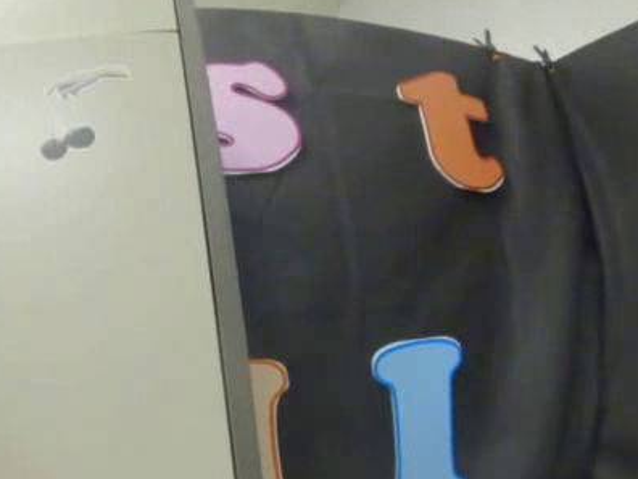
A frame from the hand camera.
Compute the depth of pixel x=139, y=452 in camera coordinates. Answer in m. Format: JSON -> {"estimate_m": 0.248}
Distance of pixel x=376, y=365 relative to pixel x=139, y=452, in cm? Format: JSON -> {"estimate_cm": 44.9}
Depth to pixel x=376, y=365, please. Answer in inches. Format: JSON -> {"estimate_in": 25.9}
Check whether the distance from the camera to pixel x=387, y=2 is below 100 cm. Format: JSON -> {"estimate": false}
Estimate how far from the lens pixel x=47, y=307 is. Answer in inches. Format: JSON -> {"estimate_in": 10.3}
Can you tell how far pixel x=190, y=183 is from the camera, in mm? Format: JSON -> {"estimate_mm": 320}
